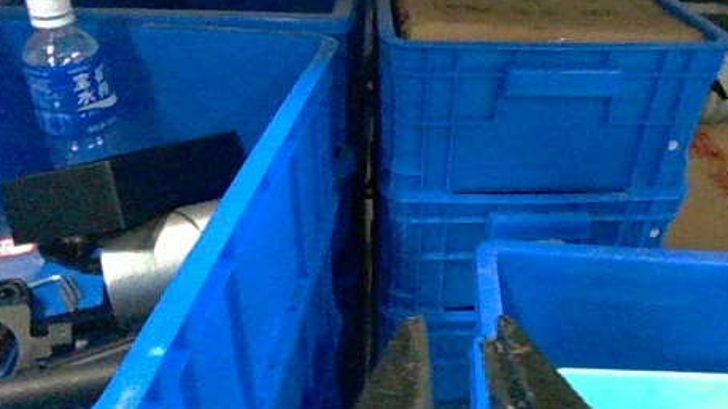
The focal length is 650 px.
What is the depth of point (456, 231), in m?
0.67
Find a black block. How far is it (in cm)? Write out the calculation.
Position in the image: (127, 186)
Endpoints: (118, 156), (134, 227)
Apparent span = sqrt((134 - 118)^2 + (227 - 156)^2) = 73 px
Real span: about 5.1 cm
Depth = focal length * real span / apparent span = 650 * 5.1 / 73 = 45.4 cm
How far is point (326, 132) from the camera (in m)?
0.57
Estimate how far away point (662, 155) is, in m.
0.65
